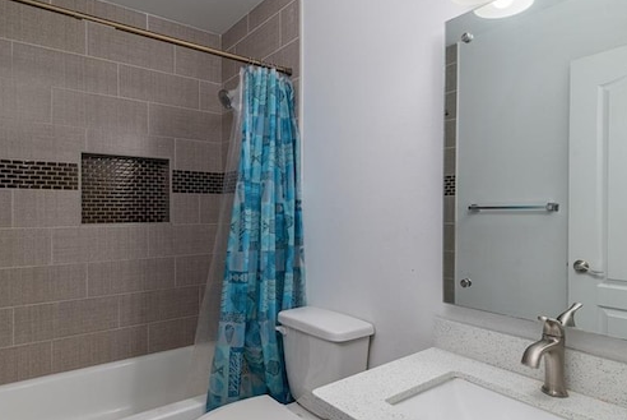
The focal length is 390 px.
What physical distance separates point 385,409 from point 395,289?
652 millimetres

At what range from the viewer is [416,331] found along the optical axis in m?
1.41

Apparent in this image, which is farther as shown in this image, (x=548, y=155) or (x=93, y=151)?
(x=93, y=151)

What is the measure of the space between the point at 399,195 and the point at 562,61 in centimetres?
62

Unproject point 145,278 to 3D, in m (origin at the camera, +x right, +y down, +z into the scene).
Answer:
(-1.03, 0.42, 2.28)

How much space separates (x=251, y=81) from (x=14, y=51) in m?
1.24

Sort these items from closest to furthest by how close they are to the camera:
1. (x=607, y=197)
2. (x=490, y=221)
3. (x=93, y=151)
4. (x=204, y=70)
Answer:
(x=607, y=197)
(x=490, y=221)
(x=93, y=151)
(x=204, y=70)

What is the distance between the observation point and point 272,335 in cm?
175

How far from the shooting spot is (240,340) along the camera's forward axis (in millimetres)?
1700

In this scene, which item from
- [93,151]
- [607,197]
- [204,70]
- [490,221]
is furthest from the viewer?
[204,70]

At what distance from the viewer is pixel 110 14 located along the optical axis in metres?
2.22

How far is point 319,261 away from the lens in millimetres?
1844

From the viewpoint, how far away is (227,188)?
182 centimetres

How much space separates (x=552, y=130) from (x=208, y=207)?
78.6 inches

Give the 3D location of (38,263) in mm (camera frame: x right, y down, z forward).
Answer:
(-1452, 284, 1932)

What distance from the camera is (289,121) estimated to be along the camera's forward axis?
191 centimetres

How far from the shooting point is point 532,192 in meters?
1.13

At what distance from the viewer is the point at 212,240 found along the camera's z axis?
8.39 feet

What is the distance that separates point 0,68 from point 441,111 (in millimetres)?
2088

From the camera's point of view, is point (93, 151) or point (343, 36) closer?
point (343, 36)

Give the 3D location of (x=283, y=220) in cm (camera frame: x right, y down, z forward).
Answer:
(-15, 5, 186)

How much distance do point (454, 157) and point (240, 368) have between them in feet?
4.12

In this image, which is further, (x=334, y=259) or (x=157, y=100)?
(x=157, y=100)
